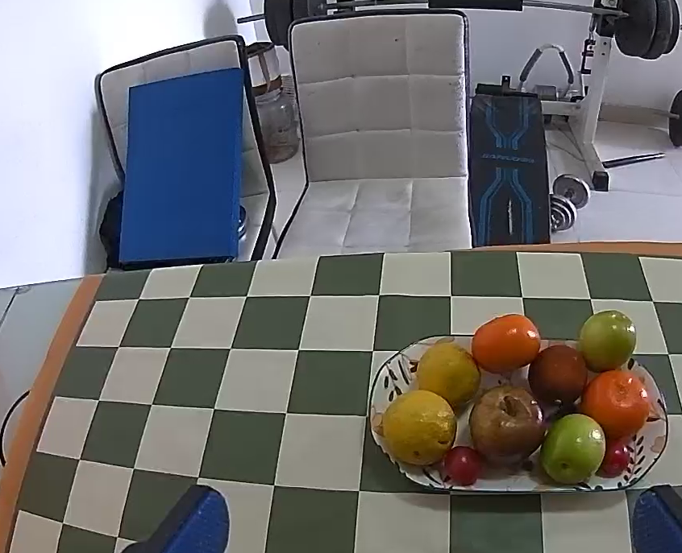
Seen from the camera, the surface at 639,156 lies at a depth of 71.9 inches.
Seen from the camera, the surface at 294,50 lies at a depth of 40.1 inches.
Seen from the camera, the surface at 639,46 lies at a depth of 55.8 inches.
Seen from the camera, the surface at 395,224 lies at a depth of 42.2 inches.
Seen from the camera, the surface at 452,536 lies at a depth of 13.8 inches.
